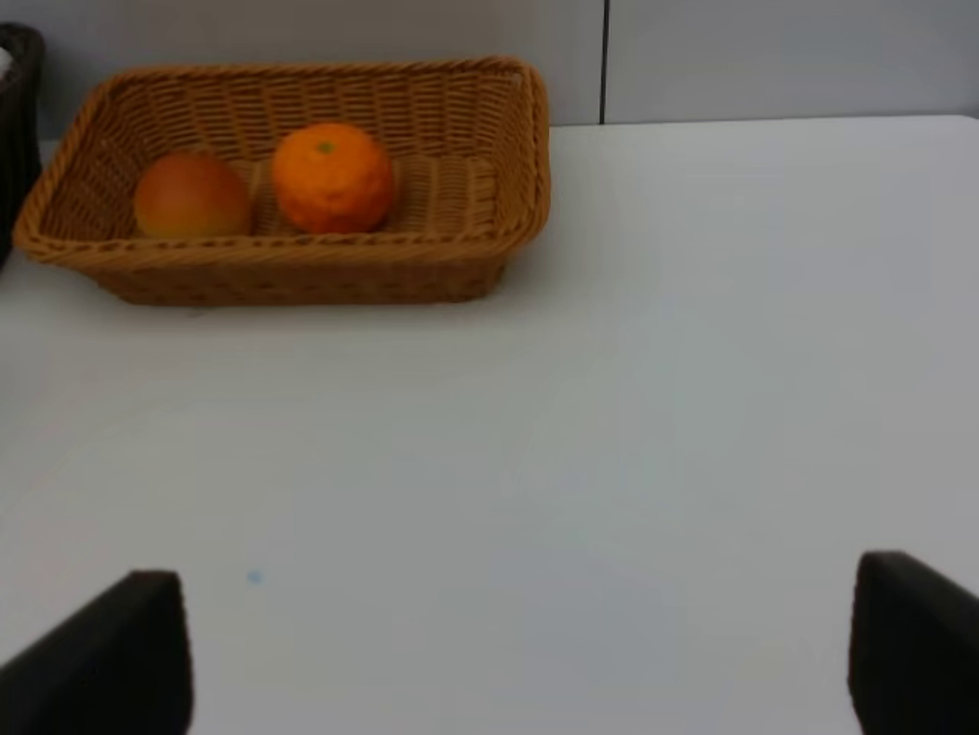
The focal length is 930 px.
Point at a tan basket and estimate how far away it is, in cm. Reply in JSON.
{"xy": [291, 279], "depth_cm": 53.4}
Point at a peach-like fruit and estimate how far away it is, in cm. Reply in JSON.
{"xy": [191, 195], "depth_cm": 55.1}
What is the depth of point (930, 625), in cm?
9.9
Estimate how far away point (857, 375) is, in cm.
50.7
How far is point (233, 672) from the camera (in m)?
0.404
